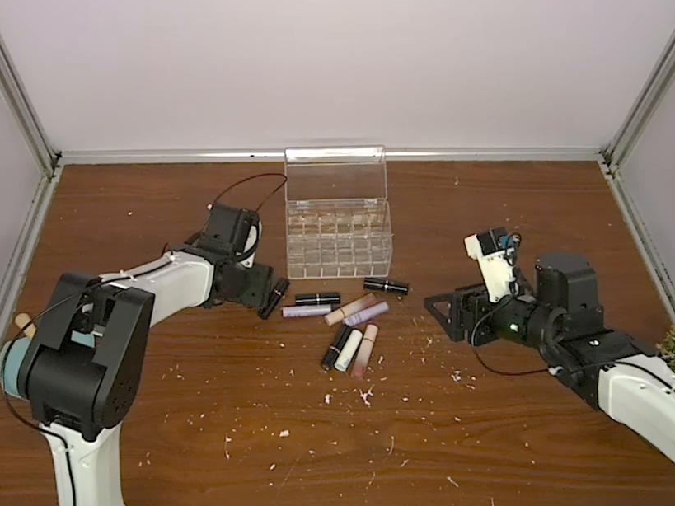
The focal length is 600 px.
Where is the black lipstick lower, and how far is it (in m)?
(342, 331), 0.970 m
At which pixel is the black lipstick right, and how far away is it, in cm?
(371, 282), 103.2 cm
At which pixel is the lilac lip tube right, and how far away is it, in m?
(376, 310), 0.993 m
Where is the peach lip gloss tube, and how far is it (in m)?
(335, 316), 0.982 m
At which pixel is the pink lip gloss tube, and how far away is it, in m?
(367, 348), 0.945 m
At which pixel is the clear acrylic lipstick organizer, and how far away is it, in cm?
(338, 213), 108.0 cm
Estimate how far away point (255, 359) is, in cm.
95.5
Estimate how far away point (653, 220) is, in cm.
116.8
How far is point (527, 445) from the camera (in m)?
0.862
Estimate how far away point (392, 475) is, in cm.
83.7
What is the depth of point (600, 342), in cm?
63.3
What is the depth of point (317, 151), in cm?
105.8
